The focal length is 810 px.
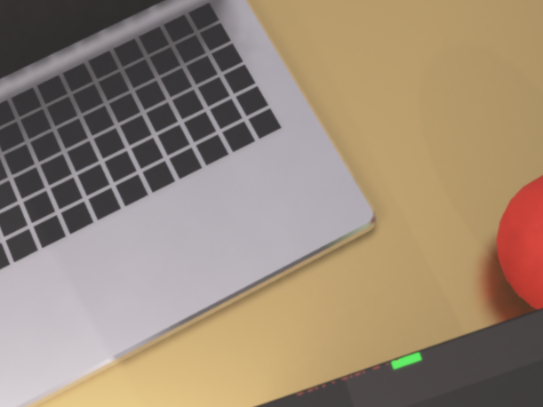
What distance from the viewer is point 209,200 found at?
1.670ft

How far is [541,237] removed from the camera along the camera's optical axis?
0.41 m

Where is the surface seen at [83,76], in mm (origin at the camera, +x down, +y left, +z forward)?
(-86, 127, 552)

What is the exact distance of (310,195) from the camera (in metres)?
0.50

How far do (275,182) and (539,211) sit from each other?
0.17 meters

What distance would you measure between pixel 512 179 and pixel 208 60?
0.21m

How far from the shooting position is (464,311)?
0.48 meters

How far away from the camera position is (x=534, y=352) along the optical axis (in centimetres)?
26.0

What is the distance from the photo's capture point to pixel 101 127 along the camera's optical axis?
0.54 m

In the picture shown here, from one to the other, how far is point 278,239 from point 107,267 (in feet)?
0.35

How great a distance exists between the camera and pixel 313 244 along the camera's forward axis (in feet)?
1.61

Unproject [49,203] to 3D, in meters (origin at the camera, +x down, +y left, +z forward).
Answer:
(0.000, 0.141, 0.520)

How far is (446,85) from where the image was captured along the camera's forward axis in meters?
0.53

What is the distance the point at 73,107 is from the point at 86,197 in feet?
0.22

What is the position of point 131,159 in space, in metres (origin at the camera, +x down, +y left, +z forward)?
(-0.028, 0.090, 0.526)

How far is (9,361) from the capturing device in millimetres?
486
